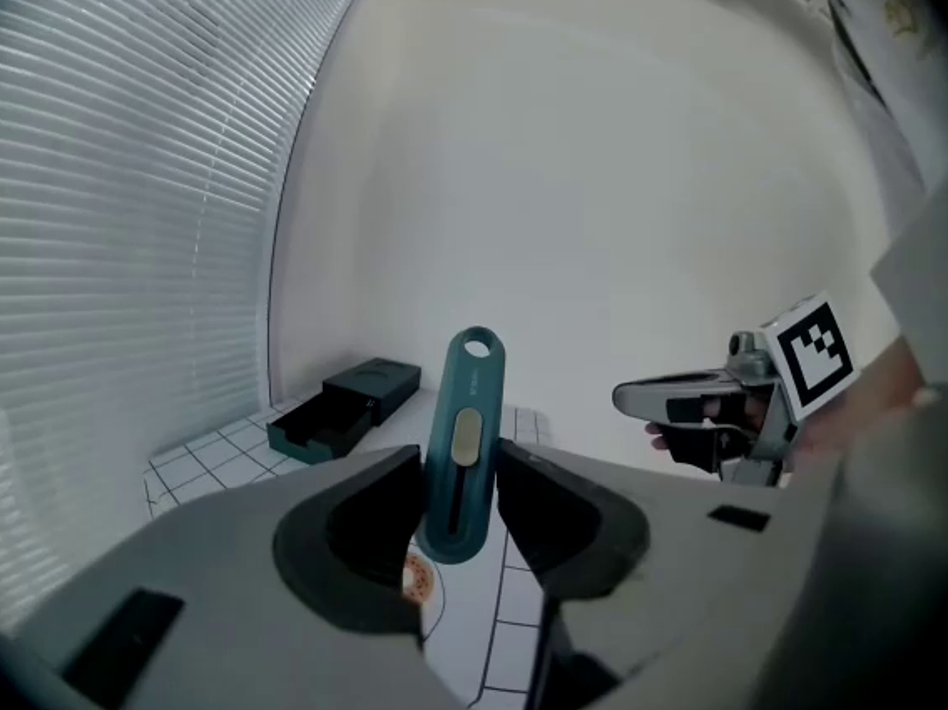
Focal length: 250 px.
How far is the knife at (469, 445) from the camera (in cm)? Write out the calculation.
Real size ~ 2.6 cm
Edge pixels: (431, 441), (496, 448)
Size in pixels = sqrt((496 - 431)**2 + (448 - 441)**2) = 65 px
Distance = focal length * real size / size in pixels = 250 * 2.6 / 65 = 10.0 cm
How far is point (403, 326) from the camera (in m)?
0.70
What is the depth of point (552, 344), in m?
0.62
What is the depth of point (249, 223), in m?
0.39
